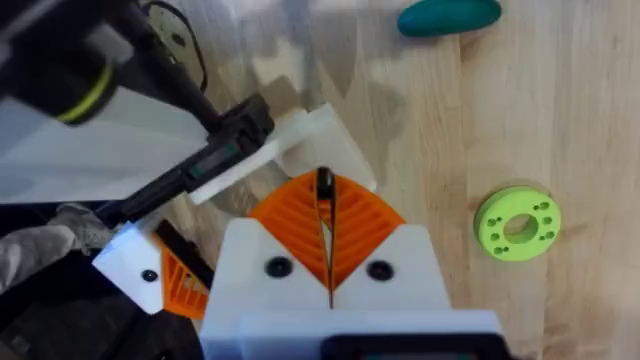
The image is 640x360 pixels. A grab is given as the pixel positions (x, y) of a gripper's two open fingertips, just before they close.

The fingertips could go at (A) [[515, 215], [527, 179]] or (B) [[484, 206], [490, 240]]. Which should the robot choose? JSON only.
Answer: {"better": "A", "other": "too_narrow"}

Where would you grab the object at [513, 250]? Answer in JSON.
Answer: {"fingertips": [[515, 218], [553, 188]]}

